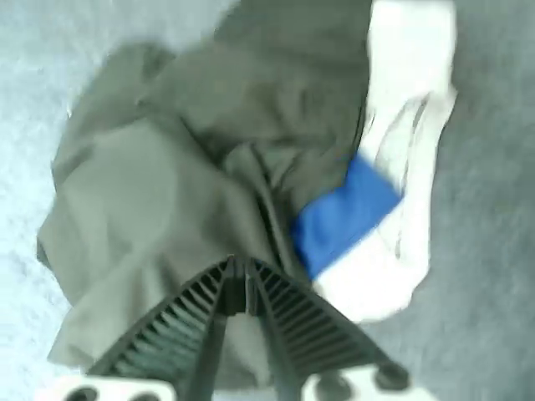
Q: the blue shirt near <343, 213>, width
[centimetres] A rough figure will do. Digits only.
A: 4
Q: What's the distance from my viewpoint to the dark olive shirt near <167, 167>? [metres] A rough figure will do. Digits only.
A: 0.23
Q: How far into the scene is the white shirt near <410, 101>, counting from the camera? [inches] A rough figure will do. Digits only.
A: 10
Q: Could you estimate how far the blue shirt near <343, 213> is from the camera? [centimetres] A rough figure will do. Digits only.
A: 26
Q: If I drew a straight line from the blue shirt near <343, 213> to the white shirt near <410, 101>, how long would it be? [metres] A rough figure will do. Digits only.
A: 0.09
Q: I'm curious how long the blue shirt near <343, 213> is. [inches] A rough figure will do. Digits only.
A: 3
